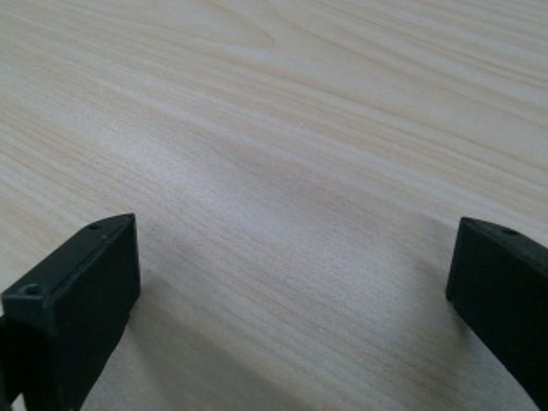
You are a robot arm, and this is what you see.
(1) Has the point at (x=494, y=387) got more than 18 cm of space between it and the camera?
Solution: no
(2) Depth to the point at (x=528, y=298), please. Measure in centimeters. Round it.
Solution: 7 cm
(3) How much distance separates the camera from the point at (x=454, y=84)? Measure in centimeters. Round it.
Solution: 14 cm
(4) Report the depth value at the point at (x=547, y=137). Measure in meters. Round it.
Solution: 0.13 m
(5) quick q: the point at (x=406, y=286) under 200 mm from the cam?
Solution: yes
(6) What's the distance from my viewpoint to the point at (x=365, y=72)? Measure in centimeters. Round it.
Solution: 15 cm
